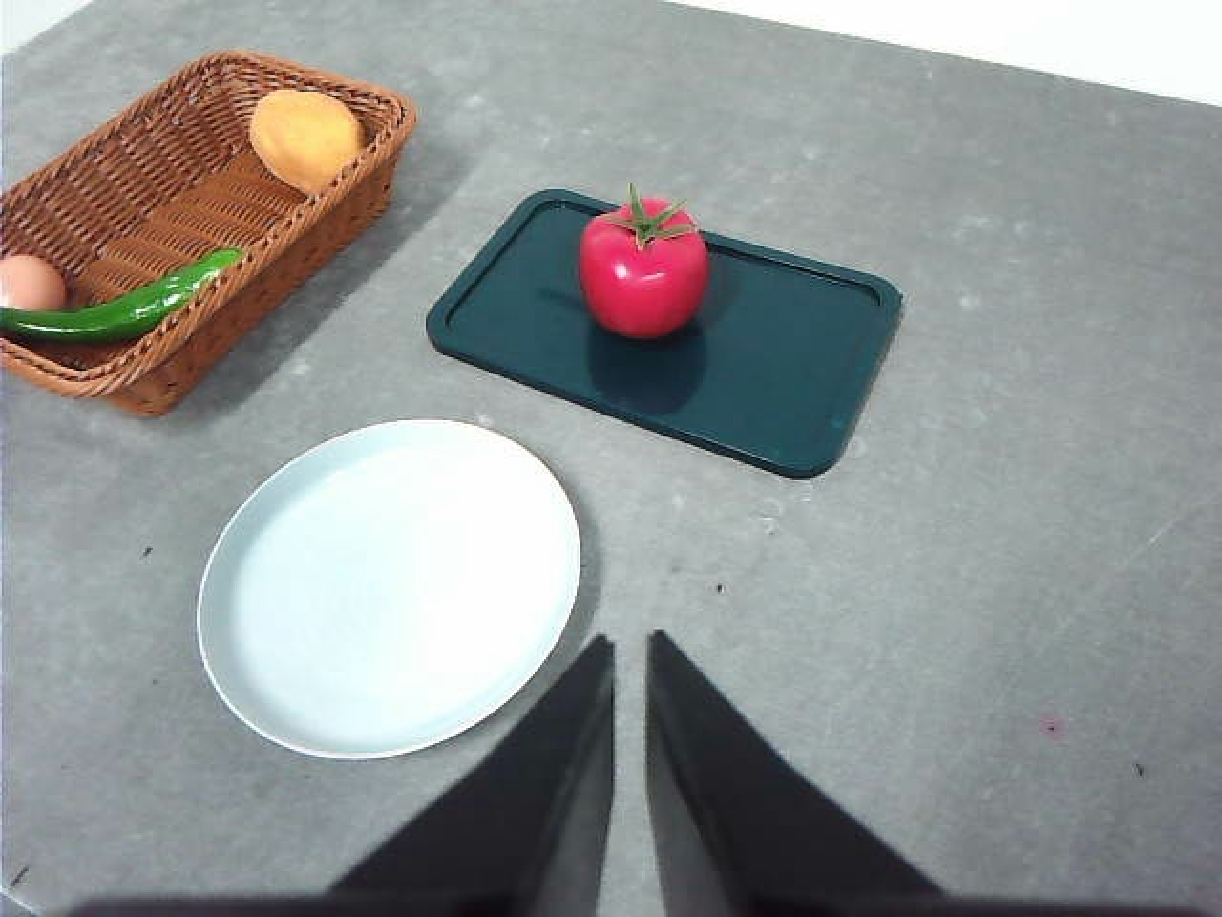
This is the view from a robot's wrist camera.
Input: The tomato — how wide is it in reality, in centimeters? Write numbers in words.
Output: Seven centimetres
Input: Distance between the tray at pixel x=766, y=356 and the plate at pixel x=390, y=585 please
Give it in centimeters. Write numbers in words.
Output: Twenty-five centimetres
